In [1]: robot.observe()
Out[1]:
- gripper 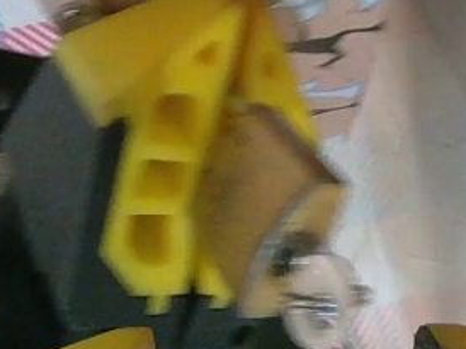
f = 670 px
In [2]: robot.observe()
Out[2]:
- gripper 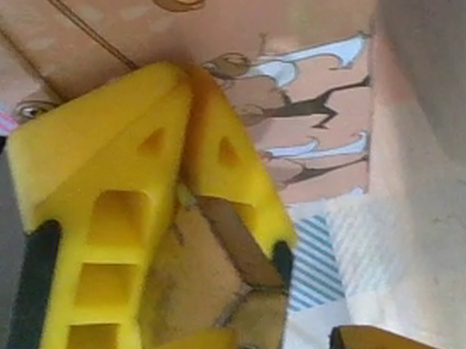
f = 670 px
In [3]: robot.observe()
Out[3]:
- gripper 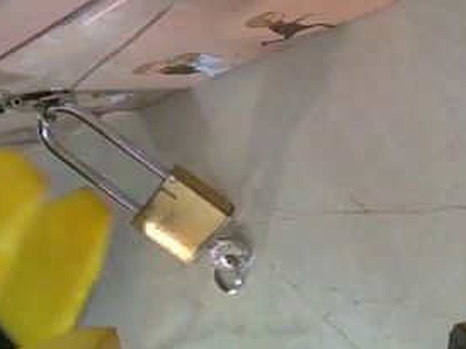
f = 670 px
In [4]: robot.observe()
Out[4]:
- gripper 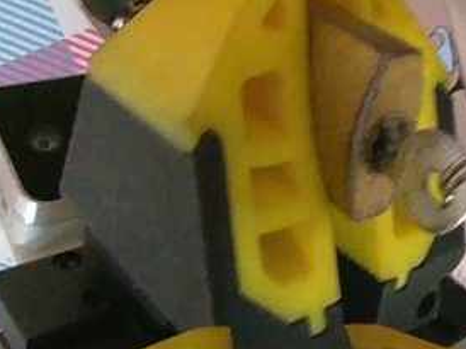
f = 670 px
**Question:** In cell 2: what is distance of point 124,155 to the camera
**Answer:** approx. 118 millimeters

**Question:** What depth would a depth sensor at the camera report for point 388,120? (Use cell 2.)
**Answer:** approx. 267 millimeters

